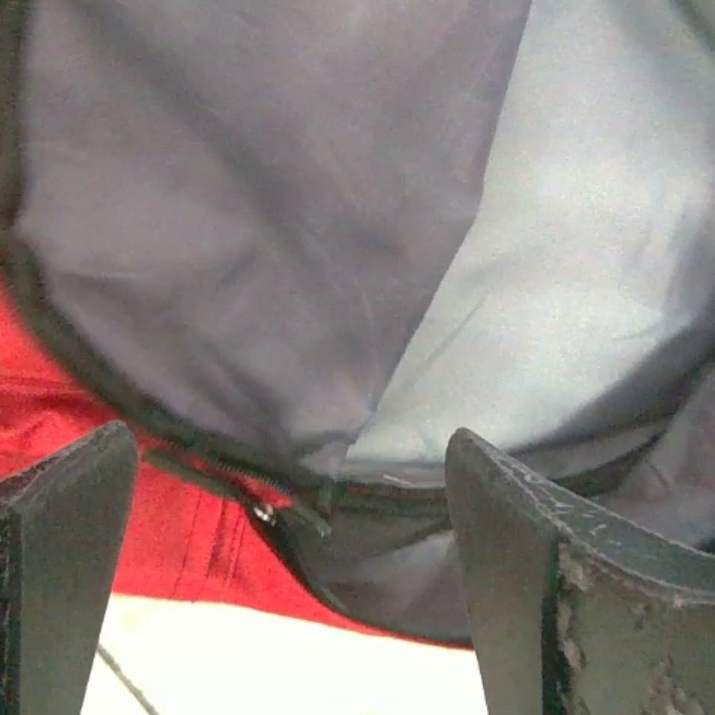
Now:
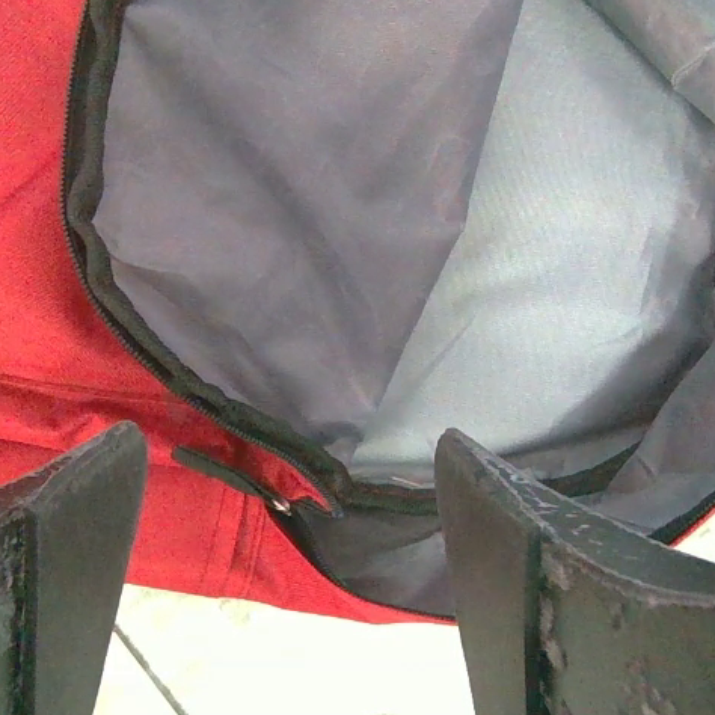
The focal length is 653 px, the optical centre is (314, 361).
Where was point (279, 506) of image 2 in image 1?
[260, 513]
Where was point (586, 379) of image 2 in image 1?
[598, 376]
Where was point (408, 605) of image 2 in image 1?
[399, 626]
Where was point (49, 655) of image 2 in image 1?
on the gripper
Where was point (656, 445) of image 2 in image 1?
[673, 453]
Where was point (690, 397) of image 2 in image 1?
[713, 404]
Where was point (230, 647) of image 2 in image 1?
[204, 652]
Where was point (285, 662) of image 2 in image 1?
[264, 667]
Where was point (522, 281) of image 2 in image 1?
[535, 267]
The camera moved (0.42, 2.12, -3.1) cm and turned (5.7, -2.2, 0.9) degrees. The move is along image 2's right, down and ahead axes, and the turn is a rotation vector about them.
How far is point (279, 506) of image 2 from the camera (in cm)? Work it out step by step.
Match in image 1: (260, 513)
Lens distortion: small
With the camera's turn undone = (260, 513) rotated by (-5.7, 2.2, -0.9) degrees = (287, 584)
Parallax in y = 584 - 506 = 78 px
Pixels from centre = 584 - 361 = 223 px
Depth = (focal length * move down - pixels from centre * move ahead) / parallax = (653 * 2.12 - 223 * (-3.1)) / 78 = (1384.36 - (-691.3)) / 78 = 2075.66 / 78 = 26.6 cm
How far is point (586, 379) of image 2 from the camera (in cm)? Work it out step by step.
Match in image 1: (598, 376)
Lens distortion: small
With the camera's turn undone = (598, 376) rotated by (-5.7, 2.2, -0.9) degrees = (631, 437)
Parallax in y = 437 - 379 = 58 px
Pixels from centre = 437 - 361 = 76 px
Depth = (focal length * move down - pixels from centre * move ahead) / parallax = (653 * 2.12 - 76 * (-3.1)) / 58 = (1384.36 - (-235.6)) / 58 = 1619.96 / 58 = 27.9 cm
